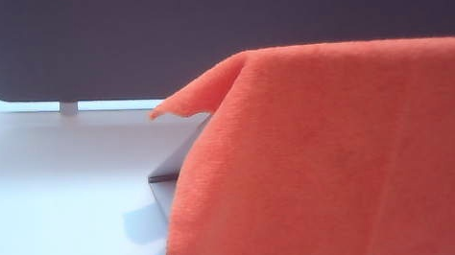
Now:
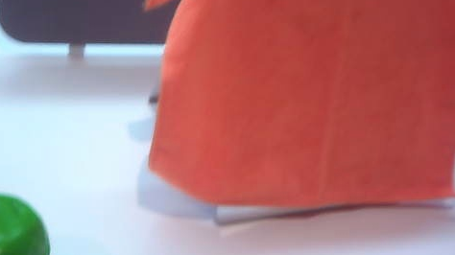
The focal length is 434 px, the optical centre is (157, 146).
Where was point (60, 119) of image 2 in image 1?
[48, 210]
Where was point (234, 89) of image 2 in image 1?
[257, 241]
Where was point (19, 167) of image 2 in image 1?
out of view
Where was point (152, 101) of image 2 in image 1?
[153, 179]
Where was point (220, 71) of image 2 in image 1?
[240, 225]
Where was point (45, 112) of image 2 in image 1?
[31, 201]
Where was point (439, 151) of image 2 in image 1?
out of view
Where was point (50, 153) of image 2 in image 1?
out of view
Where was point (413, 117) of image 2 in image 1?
out of view
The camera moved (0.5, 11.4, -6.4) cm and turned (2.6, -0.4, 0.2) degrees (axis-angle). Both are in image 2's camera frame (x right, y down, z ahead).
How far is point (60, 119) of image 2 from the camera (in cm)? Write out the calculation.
Match in image 1: (48, 210)
Lens distortion: small
Without the rotation = (48, 210) rotated by (-2.6, 0.4, -0.2) degrees = (51, 231)
Shift in y = 231 - 119 = 112 px
Pixels from centre = 231 - 146 = 85 px
Depth = (focal length * move down - pixels from centre * move ahead) / shift = (434 * 11.4 - 85 * (-6.4)) / 112 = (4947.6 - (-544)) / 112 = 5491.6 / 112 = 49.0 cm
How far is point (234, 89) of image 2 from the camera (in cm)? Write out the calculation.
Match in image 1: (257, 241)
Lens distortion: small
Without the rotation = (257, 241) rotated by (-2.6, 0.4, -0.2) degrees = (262, 262)
Shift in y = 262 - 89 = 173 px
Pixels from centre = 262 - 146 = 116 px
Depth = (focal length * move down - pixels from centre * move ahead) / shift = (434 * 11.4 - 116 * (-6.4)) / 173 = (4947.6 - (-742.4)) / 173 = 5690 / 173 = 32.9 cm
